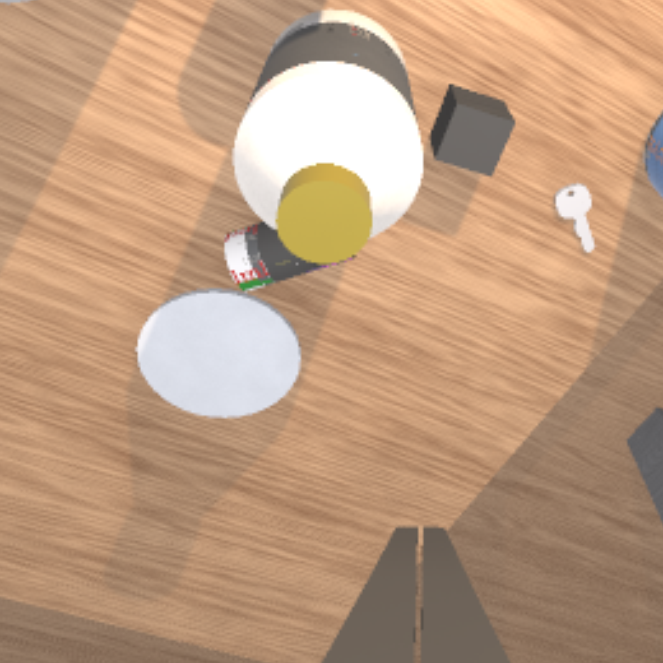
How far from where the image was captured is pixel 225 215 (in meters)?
0.384

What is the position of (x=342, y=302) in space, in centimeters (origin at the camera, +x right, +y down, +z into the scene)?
(0.8, -1.9, 41.7)

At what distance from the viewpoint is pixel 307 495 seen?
1.702 ft

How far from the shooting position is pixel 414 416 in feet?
1.548

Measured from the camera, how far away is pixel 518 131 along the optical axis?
346mm

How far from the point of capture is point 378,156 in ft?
0.762

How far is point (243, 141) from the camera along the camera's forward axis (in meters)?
0.246

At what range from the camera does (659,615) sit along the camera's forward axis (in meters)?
2.104

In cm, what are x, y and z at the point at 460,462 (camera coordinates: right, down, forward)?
(9.0, 8.8, 49.7)

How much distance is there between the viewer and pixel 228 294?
0.411m

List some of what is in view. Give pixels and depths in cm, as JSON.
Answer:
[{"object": "bottle", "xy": [330, 136], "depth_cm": 22.6}, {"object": "cube", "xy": [470, 131], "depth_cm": 31.7}, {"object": "battery", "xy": [263, 258], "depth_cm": 36.2}, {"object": "key", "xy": [577, 210], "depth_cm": 37.1}]
